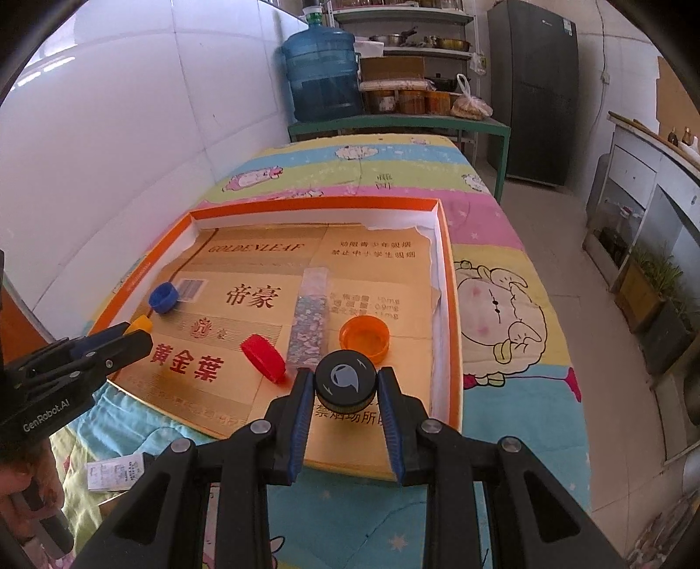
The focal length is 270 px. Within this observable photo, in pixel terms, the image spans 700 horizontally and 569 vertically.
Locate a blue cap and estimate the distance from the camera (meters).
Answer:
(164, 298), 0.206 meters

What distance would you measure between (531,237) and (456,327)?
4.348ft

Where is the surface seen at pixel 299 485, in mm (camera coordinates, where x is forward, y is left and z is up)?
(116, 25, -93)

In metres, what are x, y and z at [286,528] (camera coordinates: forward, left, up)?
(0.099, 0.031, -0.112)

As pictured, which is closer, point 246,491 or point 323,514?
point 246,491

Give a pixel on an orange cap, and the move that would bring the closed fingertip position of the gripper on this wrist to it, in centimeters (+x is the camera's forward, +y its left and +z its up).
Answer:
(364, 337), offset (3.8, -1.0, 1.7)

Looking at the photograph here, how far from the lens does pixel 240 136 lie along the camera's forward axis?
0.550 m

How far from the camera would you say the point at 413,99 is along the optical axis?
2.436 ft

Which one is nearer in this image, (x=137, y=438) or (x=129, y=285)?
(x=137, y=438)

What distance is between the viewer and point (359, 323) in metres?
0.168

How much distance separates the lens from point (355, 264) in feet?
0.733

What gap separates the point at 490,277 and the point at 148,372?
292mm

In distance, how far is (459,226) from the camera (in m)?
0.255

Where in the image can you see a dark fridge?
(532, 88)

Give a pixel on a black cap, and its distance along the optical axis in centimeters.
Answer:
(346, 382), 11.8 centimeters

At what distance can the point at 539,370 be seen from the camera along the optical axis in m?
0.140

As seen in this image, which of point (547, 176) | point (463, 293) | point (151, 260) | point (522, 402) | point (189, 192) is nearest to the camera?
point (522, 402)

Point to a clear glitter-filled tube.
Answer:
[312, 322]

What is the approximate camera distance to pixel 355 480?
116mm

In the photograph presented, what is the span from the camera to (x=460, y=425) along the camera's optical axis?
0.099 m

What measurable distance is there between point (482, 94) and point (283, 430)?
2.281 meters

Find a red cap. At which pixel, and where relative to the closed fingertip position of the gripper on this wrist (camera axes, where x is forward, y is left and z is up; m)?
(264,358), offset (0.011, 0.046, 0.008)

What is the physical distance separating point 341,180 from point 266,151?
38.2cm
